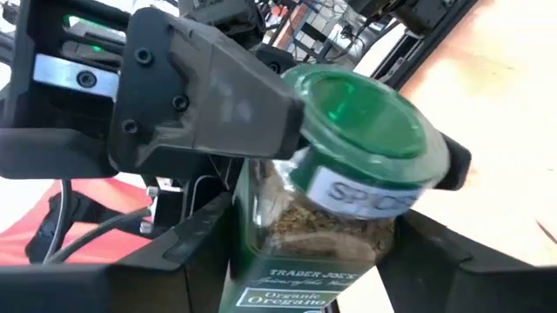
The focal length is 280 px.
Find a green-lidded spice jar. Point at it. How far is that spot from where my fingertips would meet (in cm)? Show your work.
Where the fingertips would meet: pixel (305, 205), depth ~ 10.9 cm
Green-lidded spice jar: pixel (319, 201), depth ~ 6.7 cm
Forward = object depth - fingertip depth = 6.7 - 10.9 = -4.2 cm
Right of the fingertips ~ -0.1 cm
Down from the fingertips ~ -0.8 cm
Distance = sqrt(forward**2 + right**2 + down**2) = sqrt((-4.2)**2 + (-0.1)**2 + (-0.8)**2) = 4.3 cm
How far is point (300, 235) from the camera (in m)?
0.071
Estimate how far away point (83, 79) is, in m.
0.099
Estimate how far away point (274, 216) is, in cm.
7.2
